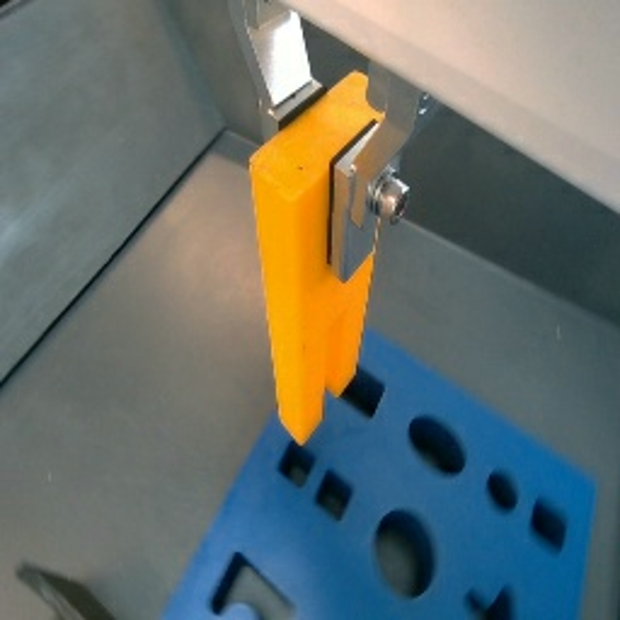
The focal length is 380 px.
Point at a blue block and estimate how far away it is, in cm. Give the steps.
Pixel: (495, 521)
Opposite edges: (240, 477), (584, 477)
Size in the image = 584 - 240 = 344 px
True size ≈ 25.8 cm
Depth = focal length × true size / size in the image = 380 × 25.8 / 344 = 28.5 cm
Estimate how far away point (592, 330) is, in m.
0.40
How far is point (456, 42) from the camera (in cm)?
6.5
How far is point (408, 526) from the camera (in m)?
0.29
